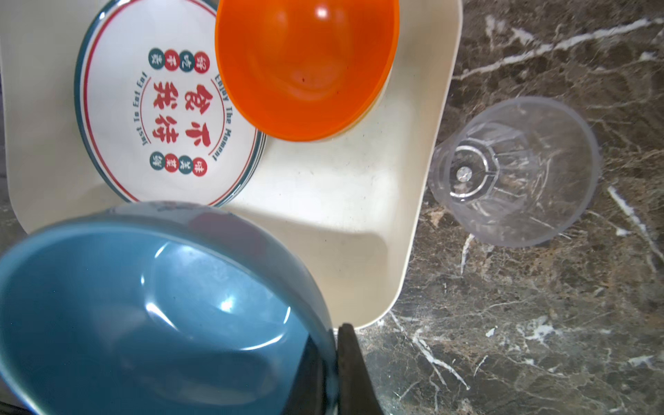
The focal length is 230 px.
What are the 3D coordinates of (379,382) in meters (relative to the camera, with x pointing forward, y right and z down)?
(0.272, 0.056, 0.194)

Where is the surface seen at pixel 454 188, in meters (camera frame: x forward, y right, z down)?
(0.229, 0.121, -0.016)

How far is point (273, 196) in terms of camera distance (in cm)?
25.4

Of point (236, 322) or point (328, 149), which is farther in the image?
point (328, 149)

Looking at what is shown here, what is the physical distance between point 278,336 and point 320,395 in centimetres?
5.8

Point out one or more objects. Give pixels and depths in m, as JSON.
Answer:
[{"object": "bowl", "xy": [144, 305], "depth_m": 0.113}]

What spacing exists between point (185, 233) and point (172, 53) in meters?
0.255

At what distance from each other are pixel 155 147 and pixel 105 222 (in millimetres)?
237

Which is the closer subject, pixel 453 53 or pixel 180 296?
pixel 180 296

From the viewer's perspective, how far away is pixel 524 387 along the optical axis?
9.73 inches

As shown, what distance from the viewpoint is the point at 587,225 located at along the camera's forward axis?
0.217 metres

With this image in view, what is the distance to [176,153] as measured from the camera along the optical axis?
245mm

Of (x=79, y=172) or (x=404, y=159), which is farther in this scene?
(x=79, y=172)

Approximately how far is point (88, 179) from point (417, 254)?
38.0cm

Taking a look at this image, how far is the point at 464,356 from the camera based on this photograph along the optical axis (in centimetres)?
25.2

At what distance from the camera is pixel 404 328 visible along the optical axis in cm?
25.8

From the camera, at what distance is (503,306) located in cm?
23.9

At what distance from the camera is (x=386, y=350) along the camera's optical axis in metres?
0.265
